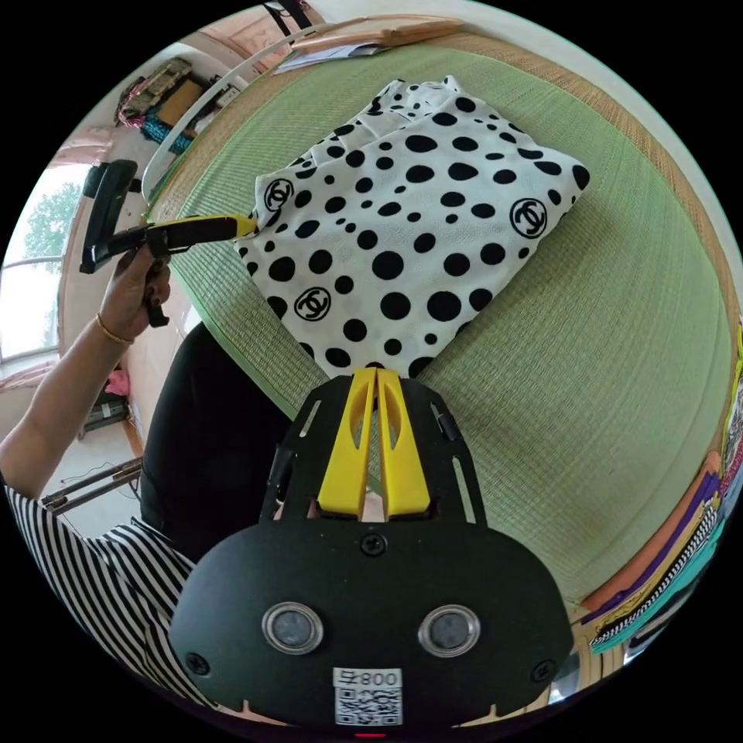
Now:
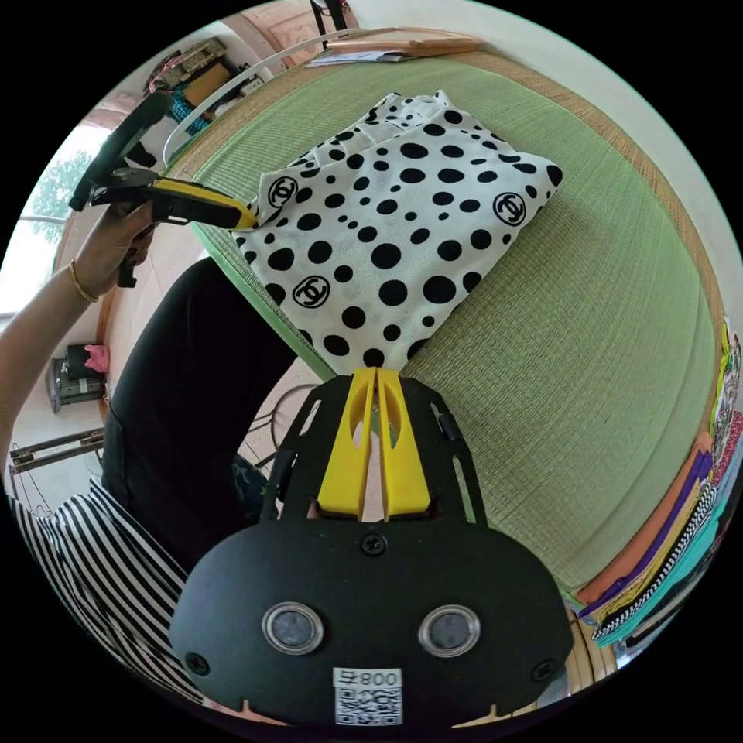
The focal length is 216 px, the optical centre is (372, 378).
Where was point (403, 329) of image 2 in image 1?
moved
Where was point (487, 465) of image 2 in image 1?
hidden
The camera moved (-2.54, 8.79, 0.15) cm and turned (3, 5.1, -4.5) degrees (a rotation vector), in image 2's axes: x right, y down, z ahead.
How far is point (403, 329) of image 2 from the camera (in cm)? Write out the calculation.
In image 1: it moved, so can't triangulate
Depth by eye ≈ 15.0 cm
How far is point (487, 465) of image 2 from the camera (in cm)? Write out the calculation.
In image 1: hidden, so can't triangulate
Depth by eye ≈ 16.5 cm
